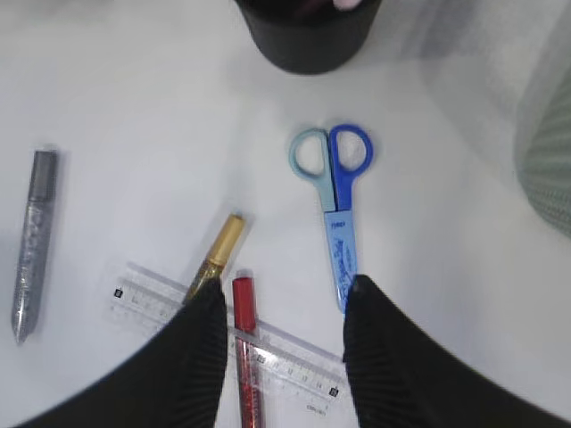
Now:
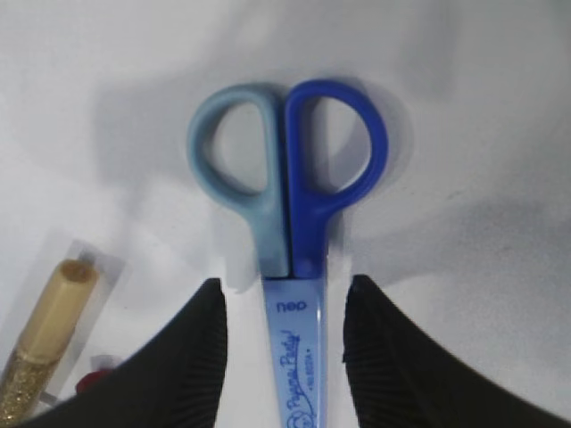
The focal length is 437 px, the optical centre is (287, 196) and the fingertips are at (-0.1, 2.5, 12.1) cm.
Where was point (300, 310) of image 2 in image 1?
[342, 226]
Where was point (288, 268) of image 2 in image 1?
[335, 206]
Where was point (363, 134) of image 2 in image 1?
[362, 145]
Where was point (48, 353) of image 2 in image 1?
[223, 260]
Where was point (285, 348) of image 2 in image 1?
[336, 247]
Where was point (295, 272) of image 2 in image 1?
[338, 208]
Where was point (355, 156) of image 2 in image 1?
[360, 152]
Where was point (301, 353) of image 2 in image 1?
[344, 249]
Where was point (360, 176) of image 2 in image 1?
[363, 163]
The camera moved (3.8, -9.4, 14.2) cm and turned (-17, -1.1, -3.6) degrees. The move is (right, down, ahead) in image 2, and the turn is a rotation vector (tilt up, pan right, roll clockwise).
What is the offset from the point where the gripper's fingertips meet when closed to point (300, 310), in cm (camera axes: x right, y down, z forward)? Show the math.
Same point in image 1: (342, 226)
Lens distortion: small
With the camera's turn undone = (342, 226) rotated by (17, 1.1, 3.6) degrees = (354, 98)
Shift in y = 98 - 310 = -212 px
Pixels from centre = 98 - 196 = -98 px
Depth = (focal length · move down - pixels from centre · move ahead) / shift = (437 · (-9.4) - (-98) · 14.2) / (-212) = (-4107.8 - (-1391.6)) / (-212) = -2716.2 / (-212) = 12.8 cm
Right of the camera = (x - centre x) · depth / focal length = (300 - 287) · 12.8 / 437 = 0.4 cm
Down from the camera = (y - centre y) · depth / focal length = (310 - 196) · 12.8 / 437 = 3.3 cm
Offset = (right, down, depth) - fingertips = (0.4, 3.3, 12.8) - (-0.1, 2.5, 12.1) = (0.5, 0.8, 0.7) cm
Between the fingers? yes
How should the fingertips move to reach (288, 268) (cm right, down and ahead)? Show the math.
Same point in image 1: (335, 206)
Lens distortion: small
With the camera's turn undone = (335, 206) rotated by (17, 1.1, 3.6) degrees = (349, 77)
Shift in y = 77 - 268 = -191 px
Pixels from centre = 77 - 196 = -119 px
Depth = (focal length · move down - pixels from centre · move ahead) / shift = (437 · (-9.4) - (-119) · 14.2) / (-191) = (-4107.8 - (-1689.8)) / (-191) = -2418 / (-191) = 12.7 cm
Right of the camera = (x - centre x) · depth / focal length = (288 - 287) · 12.7 / 437 = 0.0 cm
Down from the camera = (y - centre y) · depth / focal length = (268 - 196) · 12.7 / 437 = 2.1 cm
Offset = (right, down, depth) - fingertips = (0.0, 2.1, 12.7) - (-0.1, 2.5, 12.1) = (0.1, -0.4, 0.6) cm
Between the fingers? maybe
